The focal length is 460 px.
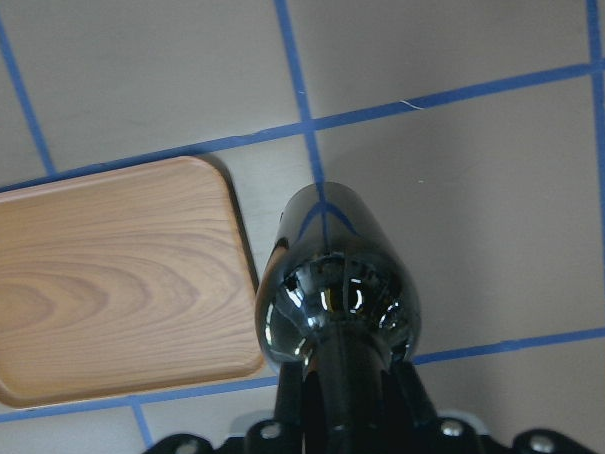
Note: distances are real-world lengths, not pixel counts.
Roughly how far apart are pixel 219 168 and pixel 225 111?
52 millimetres

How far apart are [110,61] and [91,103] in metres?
0.042

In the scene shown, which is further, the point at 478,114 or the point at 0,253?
the point at 0,253

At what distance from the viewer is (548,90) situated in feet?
1.266

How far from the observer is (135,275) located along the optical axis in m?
0.466

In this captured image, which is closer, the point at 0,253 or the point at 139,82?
the point at 139,82

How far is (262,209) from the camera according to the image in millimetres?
436

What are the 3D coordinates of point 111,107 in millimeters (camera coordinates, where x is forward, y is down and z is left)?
(425, -109, 174)

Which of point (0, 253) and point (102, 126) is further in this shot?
point (0, 253)

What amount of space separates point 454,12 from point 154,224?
1.077 feet

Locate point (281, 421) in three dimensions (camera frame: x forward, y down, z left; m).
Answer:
(0.120, 0.050, 0.005)

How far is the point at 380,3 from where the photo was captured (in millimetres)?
381

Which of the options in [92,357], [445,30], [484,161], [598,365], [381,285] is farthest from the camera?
[92,357]

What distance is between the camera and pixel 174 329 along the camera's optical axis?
47.8 centimetres

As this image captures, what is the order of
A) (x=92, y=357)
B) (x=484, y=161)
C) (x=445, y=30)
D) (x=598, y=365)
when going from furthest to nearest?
1. (x=92, y=357)
2. (x=598, y=365)
3. (x=484, y=161)
4. (x=445, y=30)

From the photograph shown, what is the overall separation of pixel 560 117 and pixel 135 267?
0.416 meters

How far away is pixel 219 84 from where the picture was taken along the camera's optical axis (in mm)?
410

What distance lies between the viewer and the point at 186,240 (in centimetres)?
45.1

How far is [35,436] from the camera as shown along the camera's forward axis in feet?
1.751

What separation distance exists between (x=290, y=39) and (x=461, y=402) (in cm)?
39.0

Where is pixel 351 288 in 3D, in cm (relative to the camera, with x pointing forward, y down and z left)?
(18.4, 2.4, -1.9)

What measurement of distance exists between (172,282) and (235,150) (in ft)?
0.487

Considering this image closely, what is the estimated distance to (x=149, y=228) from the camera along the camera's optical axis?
0.452 meters
